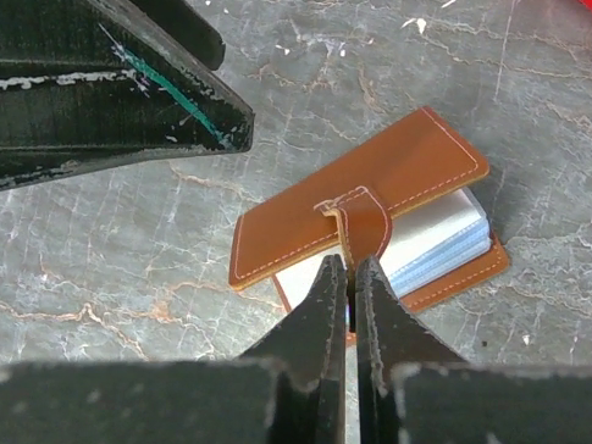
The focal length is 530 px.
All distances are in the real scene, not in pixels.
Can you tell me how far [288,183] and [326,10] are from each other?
95mm

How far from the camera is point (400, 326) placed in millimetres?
92

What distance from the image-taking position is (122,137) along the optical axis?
0.451 feet

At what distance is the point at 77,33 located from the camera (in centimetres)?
11.9

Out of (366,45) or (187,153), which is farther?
(366,45)

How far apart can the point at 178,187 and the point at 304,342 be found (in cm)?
21.8

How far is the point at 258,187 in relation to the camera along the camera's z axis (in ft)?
0.906

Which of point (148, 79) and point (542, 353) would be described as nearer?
point (148, 79)

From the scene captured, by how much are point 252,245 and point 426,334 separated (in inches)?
5.01

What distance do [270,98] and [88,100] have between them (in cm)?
16.0

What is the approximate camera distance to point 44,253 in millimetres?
316

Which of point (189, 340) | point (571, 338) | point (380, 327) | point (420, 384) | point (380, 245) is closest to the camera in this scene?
point (420, 384)

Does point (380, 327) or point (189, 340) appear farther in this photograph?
point (189, 340)

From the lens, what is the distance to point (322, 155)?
266 mm

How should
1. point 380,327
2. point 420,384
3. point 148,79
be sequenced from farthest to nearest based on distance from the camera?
point 148,79
point 380,327
point 420,384

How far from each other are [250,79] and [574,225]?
17.9 centimetres

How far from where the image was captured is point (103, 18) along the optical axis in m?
0.118

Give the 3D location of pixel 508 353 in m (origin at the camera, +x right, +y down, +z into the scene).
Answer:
(0.093, 0.057, 0.223)

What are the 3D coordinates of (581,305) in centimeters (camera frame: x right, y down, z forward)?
(12.3, 3.6, 21.5)

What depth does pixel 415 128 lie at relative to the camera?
22.2 cm

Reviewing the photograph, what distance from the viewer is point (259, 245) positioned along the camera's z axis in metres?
0.208

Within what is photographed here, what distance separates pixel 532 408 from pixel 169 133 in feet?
0.406

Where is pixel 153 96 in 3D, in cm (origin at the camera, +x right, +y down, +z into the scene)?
(-3.5, -3.1, 13.3)
